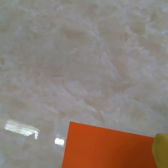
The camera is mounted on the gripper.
State the distance between the gripper fingertips and the sheet seen at 106,152. (in m) Digits only.

0.214

